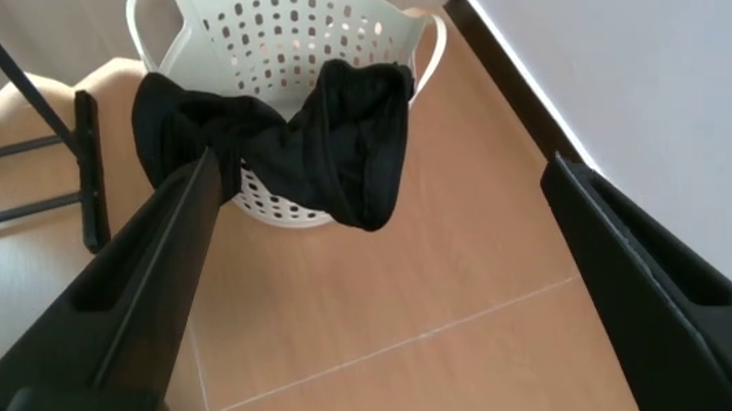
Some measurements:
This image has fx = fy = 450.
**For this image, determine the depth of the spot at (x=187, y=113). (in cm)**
61.5 centimetres

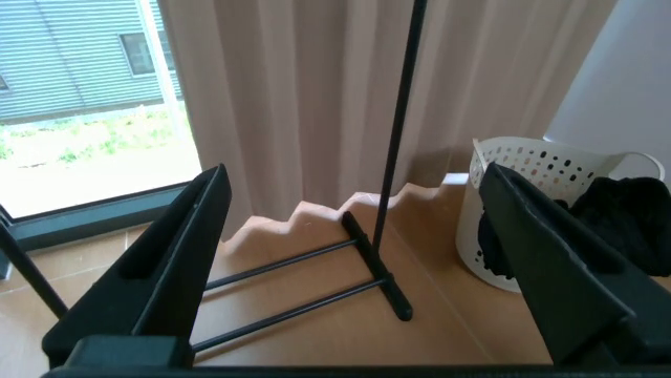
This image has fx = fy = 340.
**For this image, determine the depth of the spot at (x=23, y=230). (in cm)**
102.7 centimetres

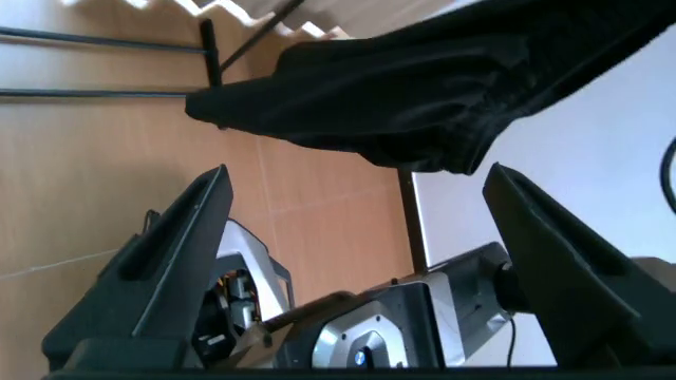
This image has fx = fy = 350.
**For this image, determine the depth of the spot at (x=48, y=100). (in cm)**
95.3 centimetres

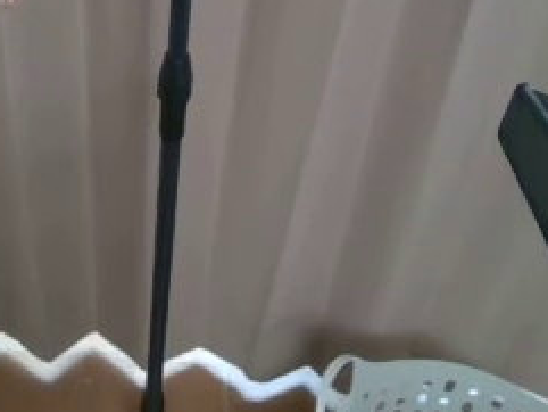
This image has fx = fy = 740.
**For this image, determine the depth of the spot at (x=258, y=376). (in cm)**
142.7 centimetres

